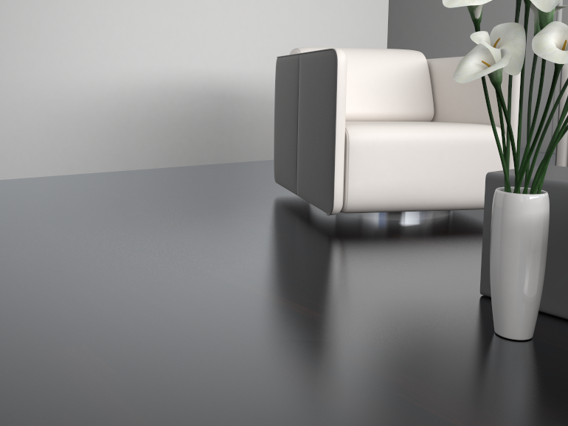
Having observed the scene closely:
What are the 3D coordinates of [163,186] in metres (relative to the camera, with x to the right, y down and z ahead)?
(-0.61, -0.13, 3.28)

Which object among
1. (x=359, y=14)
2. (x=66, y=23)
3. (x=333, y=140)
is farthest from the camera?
(x=359, y=14)

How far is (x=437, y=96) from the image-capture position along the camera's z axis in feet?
9.89

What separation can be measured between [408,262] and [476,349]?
64 cm

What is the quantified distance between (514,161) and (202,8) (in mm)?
3085

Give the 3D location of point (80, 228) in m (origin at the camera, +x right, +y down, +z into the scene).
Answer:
(-0.73, 0.05, 2.33)

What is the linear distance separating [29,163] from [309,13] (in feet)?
7.31

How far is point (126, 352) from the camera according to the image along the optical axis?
4.23ft

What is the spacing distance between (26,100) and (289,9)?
6.36ft

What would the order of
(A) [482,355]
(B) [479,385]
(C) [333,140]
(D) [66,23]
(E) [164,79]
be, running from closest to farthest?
(B) [479,385]
(A) [482,355]
(C) [333,140]
(D) [66,23]
(E) [164,79]

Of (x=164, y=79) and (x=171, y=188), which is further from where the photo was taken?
(x=164, y=79)

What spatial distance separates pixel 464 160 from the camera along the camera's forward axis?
8.10 ft

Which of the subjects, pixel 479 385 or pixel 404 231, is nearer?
pixel 479 385

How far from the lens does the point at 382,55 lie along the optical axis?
9.84ft

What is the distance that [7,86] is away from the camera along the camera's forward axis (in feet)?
10.9

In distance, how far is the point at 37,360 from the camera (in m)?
1.24

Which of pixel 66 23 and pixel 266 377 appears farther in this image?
pixel 66 23

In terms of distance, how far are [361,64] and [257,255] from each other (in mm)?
1306

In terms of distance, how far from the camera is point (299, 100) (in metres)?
2.72

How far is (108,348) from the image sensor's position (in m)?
1.30

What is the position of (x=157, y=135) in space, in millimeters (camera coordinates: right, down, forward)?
(-779, -478, 3942)

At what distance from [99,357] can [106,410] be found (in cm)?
21

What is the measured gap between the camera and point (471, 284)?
5.90 feet
